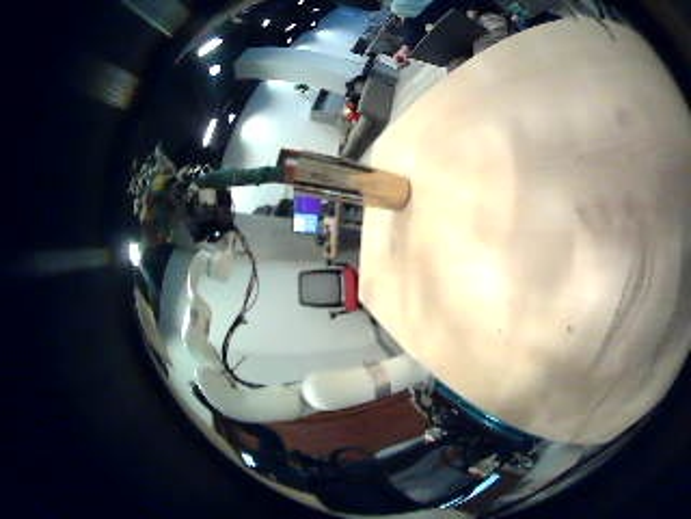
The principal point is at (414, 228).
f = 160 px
The camera sees the spot at (463,327) at a depth of 249 mm.
As the crow flies, the spot at (463,327) to the spot at (426,342) is 120 mm.
From the viewpoint of this photo, the spot at (426,342) is 315 mm away.
